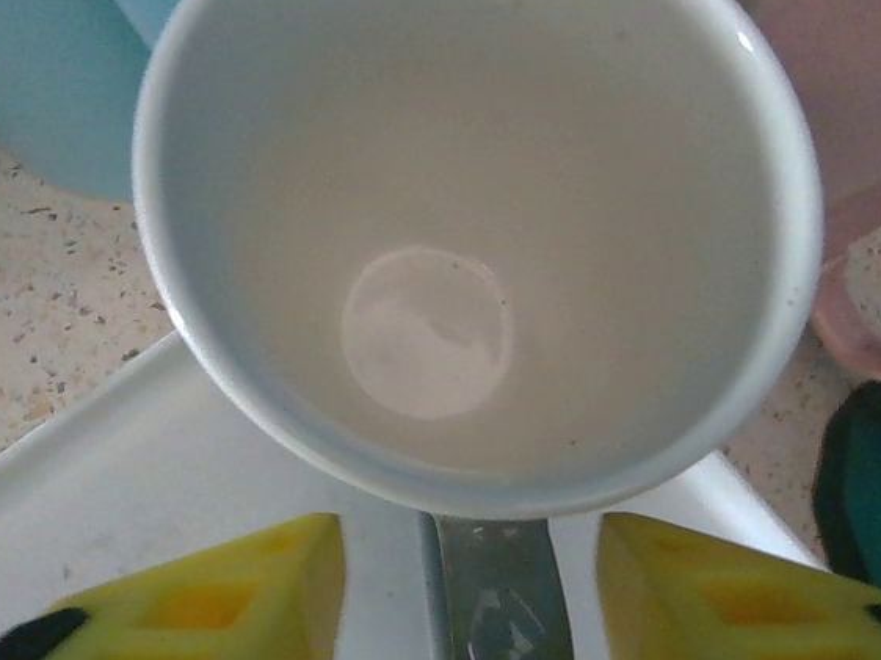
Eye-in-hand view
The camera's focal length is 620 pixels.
- Which side should I shove the pink mug near (867,123) from, right or left, so it slides out of the frame across the more distant side edge?
- Right.
- When passing the light-blue mug near (52,60) over to the pink mug near (867,123), does the object travel rightward in the photo?
- Yes.
- With respect to the light-blue mug near (52,60), does a rightward slide of the gripper in the camera image move it away from it or toward it?
- Away from it.
